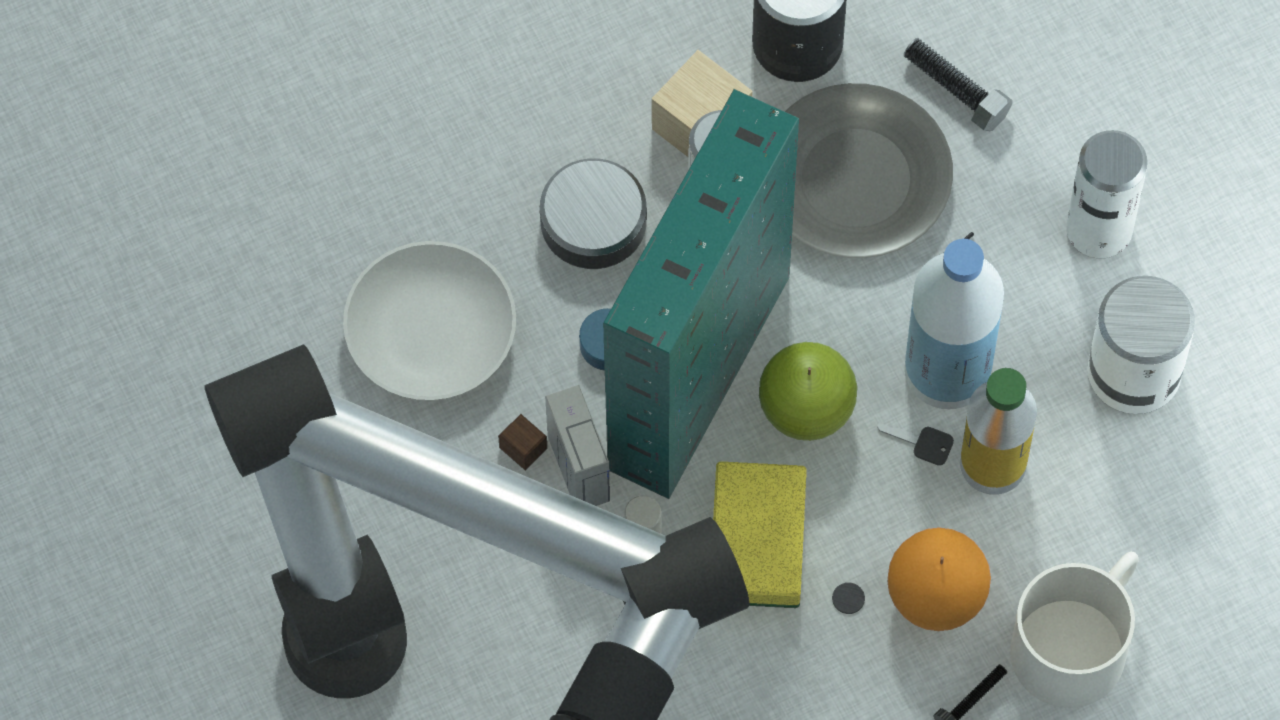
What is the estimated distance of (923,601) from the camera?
3.606 meters

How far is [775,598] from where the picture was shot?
3.650 m

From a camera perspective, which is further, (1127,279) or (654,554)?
(1127,279)

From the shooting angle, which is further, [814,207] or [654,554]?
[814,207]

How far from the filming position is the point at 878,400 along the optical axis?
3.736m

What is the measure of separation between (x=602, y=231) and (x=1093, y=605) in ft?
1.599

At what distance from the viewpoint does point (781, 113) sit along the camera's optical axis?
350.7 centimetres

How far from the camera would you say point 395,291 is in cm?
376.7

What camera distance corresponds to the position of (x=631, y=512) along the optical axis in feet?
11.943

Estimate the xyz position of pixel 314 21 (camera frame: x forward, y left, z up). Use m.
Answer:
(3.867, 0.265, 0.276)

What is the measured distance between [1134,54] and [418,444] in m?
0.767

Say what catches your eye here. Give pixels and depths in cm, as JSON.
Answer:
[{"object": "can", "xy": [593, 213], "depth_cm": 376.1}]

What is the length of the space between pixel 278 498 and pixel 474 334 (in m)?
0.336

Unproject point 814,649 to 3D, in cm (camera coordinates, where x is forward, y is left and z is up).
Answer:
(365.6, -13.4, -22.3)

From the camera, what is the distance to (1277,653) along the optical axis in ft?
11.984

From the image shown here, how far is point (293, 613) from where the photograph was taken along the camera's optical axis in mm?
3529

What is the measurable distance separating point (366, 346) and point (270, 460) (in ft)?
1.069
